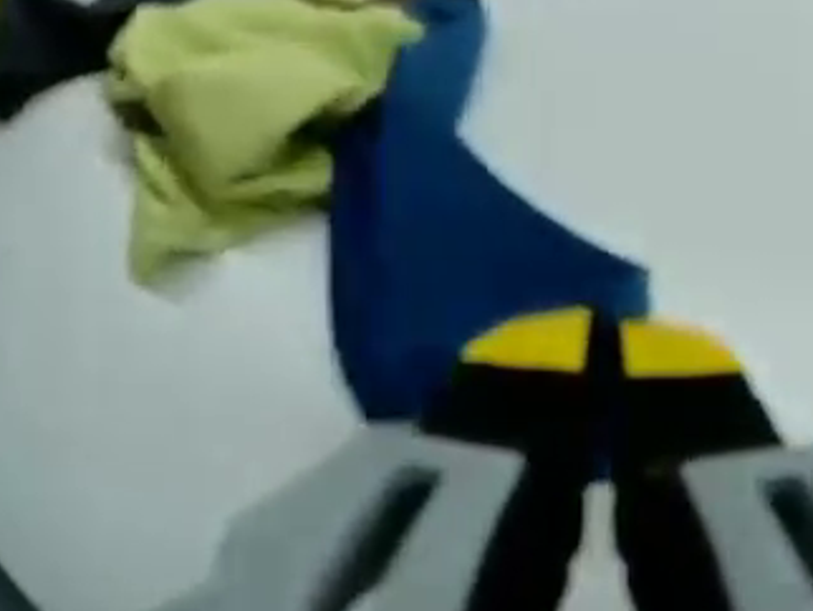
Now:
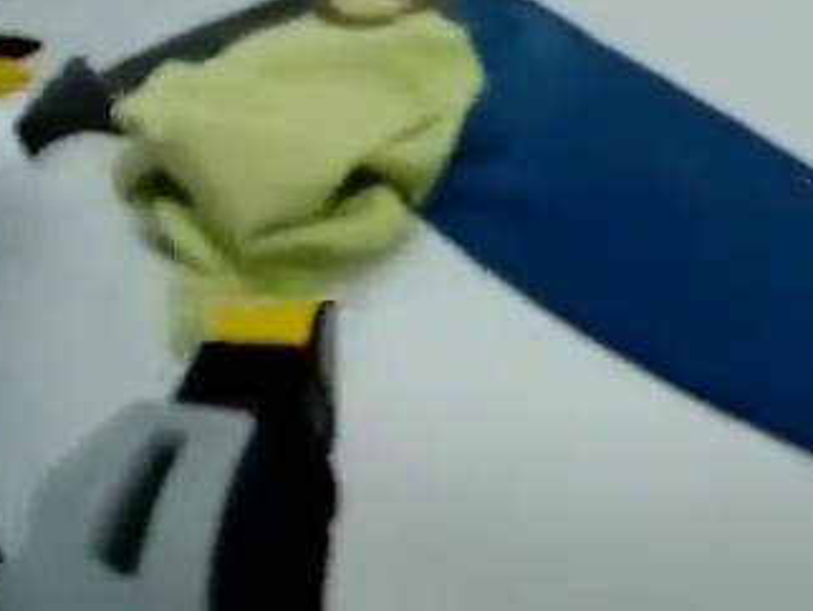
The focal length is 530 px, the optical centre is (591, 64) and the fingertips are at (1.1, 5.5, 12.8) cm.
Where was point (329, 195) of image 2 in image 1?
[284, 148]
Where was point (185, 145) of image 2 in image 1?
[169, 87]
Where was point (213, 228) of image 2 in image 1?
[184, 167]
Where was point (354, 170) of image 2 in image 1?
[303, 127]
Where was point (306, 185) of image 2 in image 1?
[271, 140]
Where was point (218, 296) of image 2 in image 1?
[179, 227]
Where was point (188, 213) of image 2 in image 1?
[162, 149]
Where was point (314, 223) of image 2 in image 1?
[276, 174]
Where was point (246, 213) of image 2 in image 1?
[221, 159]
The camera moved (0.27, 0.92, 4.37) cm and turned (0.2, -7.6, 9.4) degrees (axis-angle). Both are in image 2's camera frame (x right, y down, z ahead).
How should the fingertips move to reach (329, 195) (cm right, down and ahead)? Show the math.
Same point in image 1: (284, 148)
Lens distortion: too large to triangulate
Depth by eye ≈ 19.6 cm
Right of the camera ≈ -10.9 cm
Down from the camera ≈ 5.4 cm
Offset = (right, down, depth) − fingertips = (-10.9, 5.4, 19.6) − (1.1, 5.5, 12.8) = (-12.0, -0.1, 6.8) cm
Between the fingers? no
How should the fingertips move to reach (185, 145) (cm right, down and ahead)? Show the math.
Same point in image 1: (169, 87)
Lens distortion: too large to triangulate
Depth by eye ≈ 17.4 cm
Right of the camera ≈ -17.2 cm
Down from the camera ≈ 3.4 cm
Offset = (right, down, depth) − fingertips = (-17.2, 3.4, 17.4) − (1.1, 5.5, 12.8) = (-18.3, -2.1, 4.6) cm
Between the fingers? no
